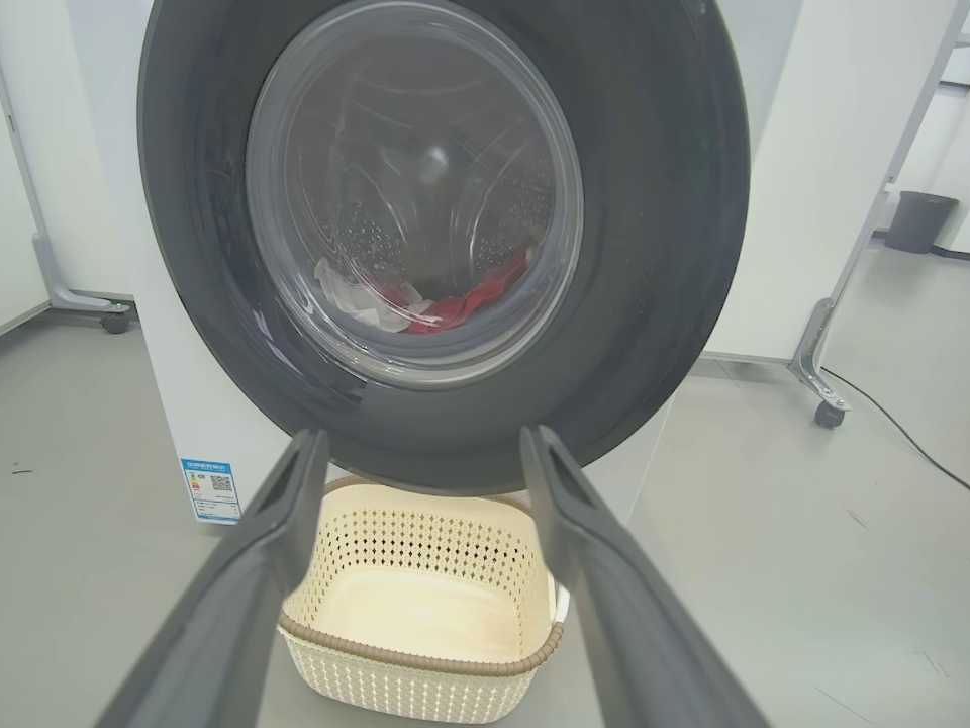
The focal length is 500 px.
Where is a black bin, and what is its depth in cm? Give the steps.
Pixel: (922, 216)
Edge pixels: (910, 252), (930, 194)
Span in the image = sqrt((930 - 910)^2 + (252 - 194)^2) = 61 px
Real span ≈ 30.3 cm
Distance from the camera = focal length * real span / span in the image = 500 * 30.3 / 61 = 248.4 cm
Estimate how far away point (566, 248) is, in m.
0.463
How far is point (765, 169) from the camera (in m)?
0.927
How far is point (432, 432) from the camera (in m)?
0.498
